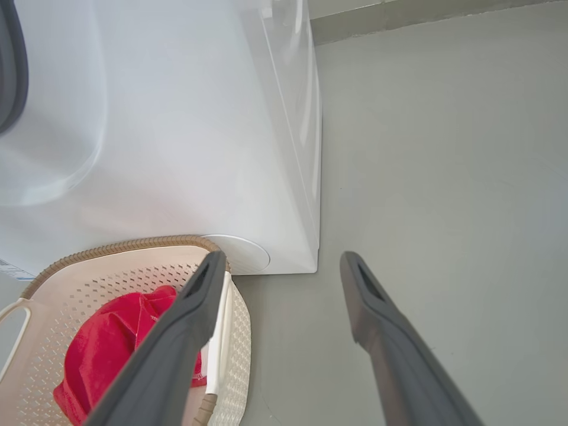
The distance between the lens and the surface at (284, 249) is 36.3cm.
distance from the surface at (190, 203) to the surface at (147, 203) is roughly 4.9cm
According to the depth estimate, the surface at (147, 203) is 30.8cm from the camera.
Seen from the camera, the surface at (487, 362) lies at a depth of 31.9cm.
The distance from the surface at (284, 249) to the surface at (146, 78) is 23.2cm.
